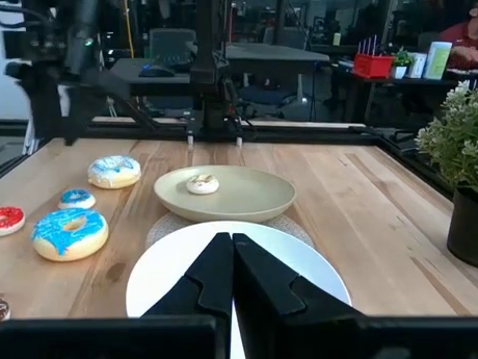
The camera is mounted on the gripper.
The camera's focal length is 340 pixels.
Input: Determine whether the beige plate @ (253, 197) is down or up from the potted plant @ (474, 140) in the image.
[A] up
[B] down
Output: [B] down
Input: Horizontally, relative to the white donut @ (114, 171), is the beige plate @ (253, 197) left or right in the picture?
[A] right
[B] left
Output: [A] right
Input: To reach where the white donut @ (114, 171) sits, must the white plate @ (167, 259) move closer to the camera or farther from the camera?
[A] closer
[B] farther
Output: [B] farther
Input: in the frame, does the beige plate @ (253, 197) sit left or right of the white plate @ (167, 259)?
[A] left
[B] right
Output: [B] right
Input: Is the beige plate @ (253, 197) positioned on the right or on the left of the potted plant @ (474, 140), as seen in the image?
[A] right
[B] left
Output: [B] left
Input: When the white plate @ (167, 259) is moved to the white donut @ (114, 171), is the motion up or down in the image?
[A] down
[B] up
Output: [B] up
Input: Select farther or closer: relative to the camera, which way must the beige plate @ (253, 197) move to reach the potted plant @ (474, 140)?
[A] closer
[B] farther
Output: [A] closer
